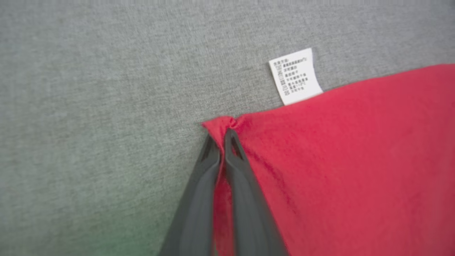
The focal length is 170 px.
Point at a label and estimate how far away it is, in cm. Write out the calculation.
Pixel: (291, 67)
Endpoints: (289, 54), (303, 99)
Apparent size = √((303 - 289)² + (99 - 54)²) = 47 px
Physical size ≈ 2.9 cm
Depth = focal length × physical size / apparent size = 170 × 2.9 / 47 = 10.5 cm
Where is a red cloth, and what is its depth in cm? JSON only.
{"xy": [349, 150], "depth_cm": 9.9}
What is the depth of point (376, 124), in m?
0.10
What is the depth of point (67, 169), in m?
0.08
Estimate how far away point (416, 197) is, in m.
0.10
